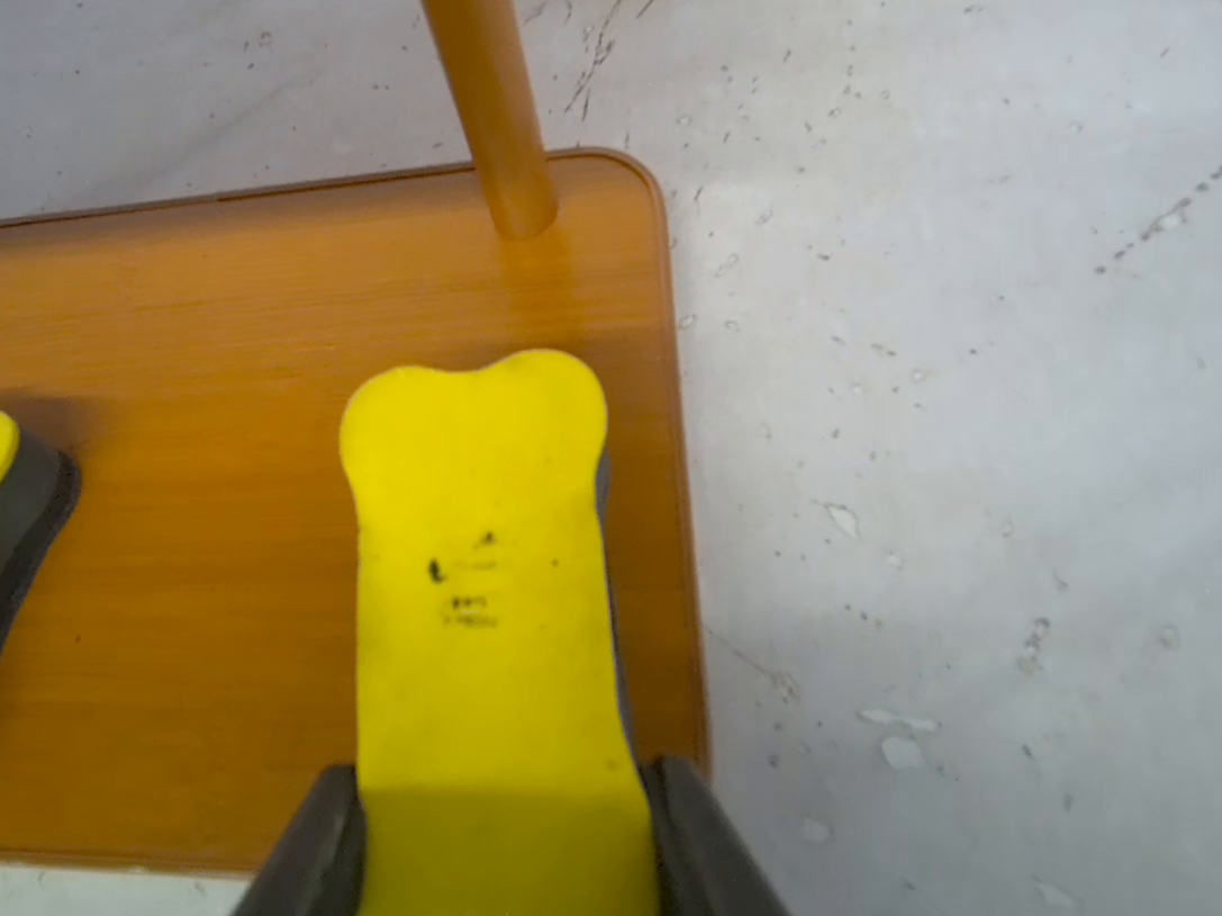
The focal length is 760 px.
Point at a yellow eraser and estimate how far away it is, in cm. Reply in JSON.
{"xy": [508, 848], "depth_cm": 8.1}
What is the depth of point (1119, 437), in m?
0.14
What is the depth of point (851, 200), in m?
0.17
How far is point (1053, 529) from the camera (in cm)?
13.2
